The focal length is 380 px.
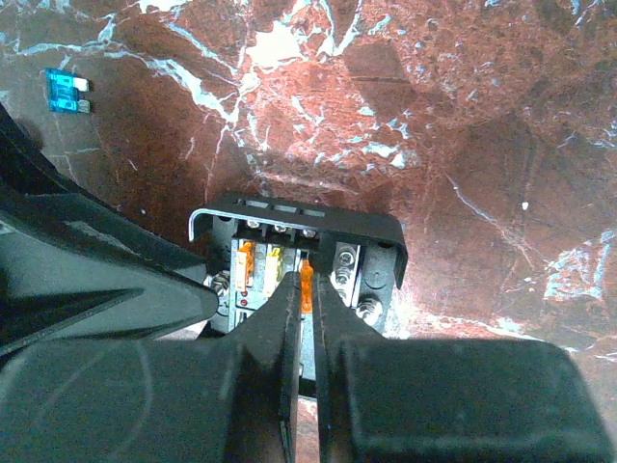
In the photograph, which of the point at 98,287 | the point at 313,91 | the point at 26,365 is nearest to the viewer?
the point at 26,365

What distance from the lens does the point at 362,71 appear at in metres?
0.15

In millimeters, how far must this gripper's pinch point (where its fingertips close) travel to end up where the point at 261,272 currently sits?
20

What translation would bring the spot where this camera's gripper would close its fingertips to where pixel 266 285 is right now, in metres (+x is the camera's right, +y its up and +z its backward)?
(-0.013, -0.004, -0.010)

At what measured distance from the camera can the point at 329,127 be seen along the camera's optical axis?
16.2 cm

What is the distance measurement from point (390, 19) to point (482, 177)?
0.07 metres

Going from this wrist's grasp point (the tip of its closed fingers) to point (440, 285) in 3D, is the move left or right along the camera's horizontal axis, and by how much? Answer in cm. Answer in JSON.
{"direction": "right", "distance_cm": 6.6}

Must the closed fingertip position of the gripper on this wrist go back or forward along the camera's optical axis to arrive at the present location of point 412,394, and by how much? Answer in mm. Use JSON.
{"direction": "back", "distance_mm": 115}

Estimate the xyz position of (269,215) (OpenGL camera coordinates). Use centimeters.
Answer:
(-1.7, 0.8, -15.3)

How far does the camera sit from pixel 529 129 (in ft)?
0.49

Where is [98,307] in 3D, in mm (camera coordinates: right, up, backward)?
(-78, -27, -138)

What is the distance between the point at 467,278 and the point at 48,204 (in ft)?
0.59

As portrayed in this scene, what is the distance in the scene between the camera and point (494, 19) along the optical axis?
13.9cm

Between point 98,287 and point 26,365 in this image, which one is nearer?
point 26,365

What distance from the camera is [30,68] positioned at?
17.4 cm

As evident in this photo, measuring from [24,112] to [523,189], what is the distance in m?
0.23

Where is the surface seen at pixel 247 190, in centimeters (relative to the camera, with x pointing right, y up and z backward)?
(-3.0, 2.1, -17.7)

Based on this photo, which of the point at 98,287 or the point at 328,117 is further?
the point at 328,117

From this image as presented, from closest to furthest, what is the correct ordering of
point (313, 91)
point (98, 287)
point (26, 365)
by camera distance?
1. point (26, 365)
2. point (98, 287)
3. point (313, 91)

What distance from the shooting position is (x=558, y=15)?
135 mm

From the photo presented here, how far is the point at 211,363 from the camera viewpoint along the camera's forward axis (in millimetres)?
39

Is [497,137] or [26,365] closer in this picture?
[26,365]

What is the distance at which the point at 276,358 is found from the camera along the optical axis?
0.242 feet

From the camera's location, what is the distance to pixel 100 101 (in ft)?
0.57

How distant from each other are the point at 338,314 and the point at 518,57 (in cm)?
12.1

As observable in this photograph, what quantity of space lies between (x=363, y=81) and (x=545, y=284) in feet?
0.40
